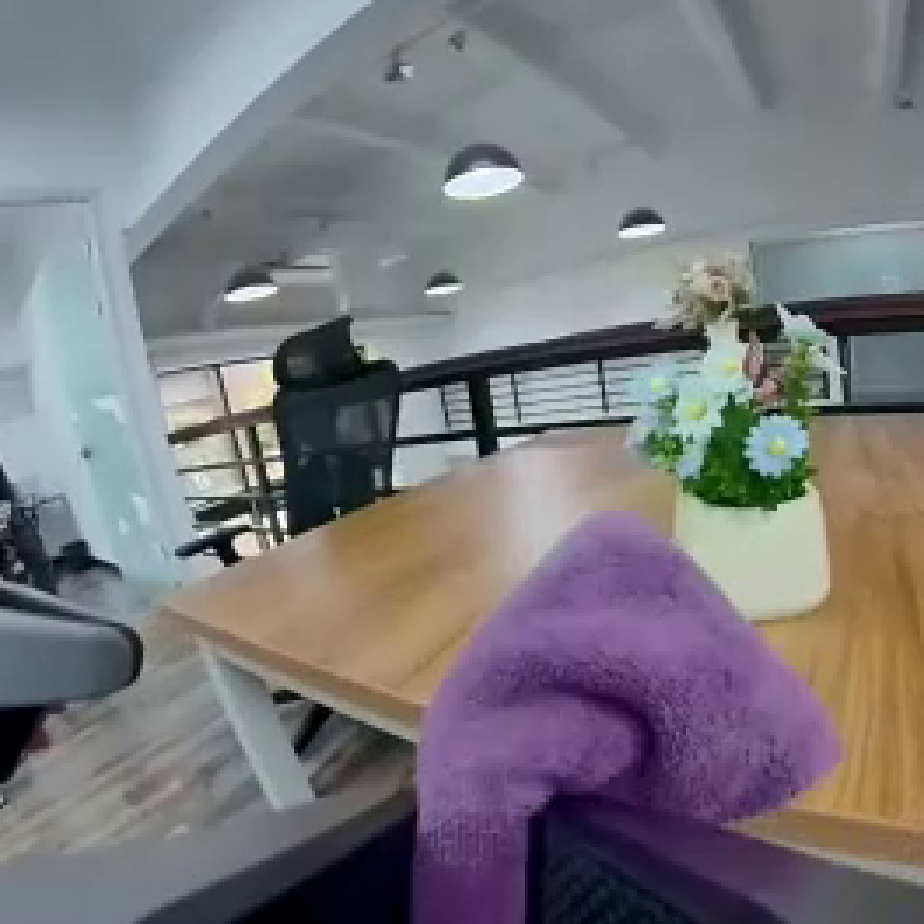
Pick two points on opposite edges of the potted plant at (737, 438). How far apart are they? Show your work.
True size ≈ 12.3 cm
Edge pixels: (628, 437), (810, 440)
Size in the image = √((810 - 628)² + (440 - 437)²) = 182 px
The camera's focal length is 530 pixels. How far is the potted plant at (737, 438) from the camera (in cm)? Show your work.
Distance = focal length · true size / size in the image = 530 · 12.3 / 182 = 35.8 cm
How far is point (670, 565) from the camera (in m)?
0.103
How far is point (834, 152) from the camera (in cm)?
392.3
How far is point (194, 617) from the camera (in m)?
0.529
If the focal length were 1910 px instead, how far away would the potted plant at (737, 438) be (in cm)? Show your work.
Distance = focal length · true size / size in the image = 1910 · 12.3 / 182 = 129.1 cm
